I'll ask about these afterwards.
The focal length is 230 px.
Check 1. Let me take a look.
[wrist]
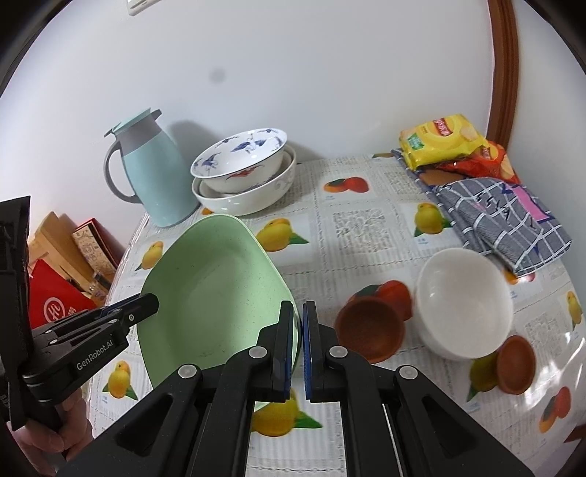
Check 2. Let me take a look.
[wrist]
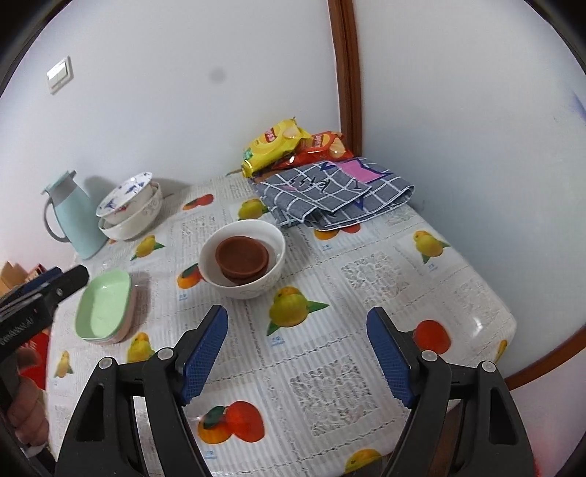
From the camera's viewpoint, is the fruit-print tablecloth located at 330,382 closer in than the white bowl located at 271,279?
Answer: Yep.
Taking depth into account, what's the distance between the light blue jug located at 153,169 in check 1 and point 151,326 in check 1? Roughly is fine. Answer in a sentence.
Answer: A straight line from the light blue jug located at 153,169 in check 1 to point 151,326 in check 1 would be 12 in long.
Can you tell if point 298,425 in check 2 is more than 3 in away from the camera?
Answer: Yep.
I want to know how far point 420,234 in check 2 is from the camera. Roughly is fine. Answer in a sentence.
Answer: Point 420,234 in check 2 has a depth from the camera of 14 in.
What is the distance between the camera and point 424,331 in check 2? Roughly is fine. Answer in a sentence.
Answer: The distance between the lens and point 424,331 in check 2 is 9 in.
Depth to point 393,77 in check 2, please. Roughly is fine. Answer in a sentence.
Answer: In camera coordinates, point 393,77 in check 2 has a depth of 16 in.
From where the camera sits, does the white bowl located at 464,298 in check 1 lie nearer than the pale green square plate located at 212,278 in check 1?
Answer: Nope.
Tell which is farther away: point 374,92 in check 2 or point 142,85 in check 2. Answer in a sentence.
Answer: Comparing how far point 374,92 in check 2 and point 142,85 in check 2 are from the camera, the farther is point 374,92 in check 2.
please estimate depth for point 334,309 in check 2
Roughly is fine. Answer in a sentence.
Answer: Point 334,309 in check 2 has a depth from the camera of 11 in.
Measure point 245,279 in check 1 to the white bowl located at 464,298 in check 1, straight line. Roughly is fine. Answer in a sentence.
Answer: The direct distance between point 245,279 in check 1 and the white bowl located at 464,298 in check 1 works out to 10 in.
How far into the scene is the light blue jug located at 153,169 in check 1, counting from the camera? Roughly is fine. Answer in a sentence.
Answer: In camera coordinates, the light blue jug located at 153,169 in check 1 has a depth of 13 in.
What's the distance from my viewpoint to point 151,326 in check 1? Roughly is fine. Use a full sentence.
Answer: The distance between the camera and point 151,326 in check 1 comes out to 6 in.
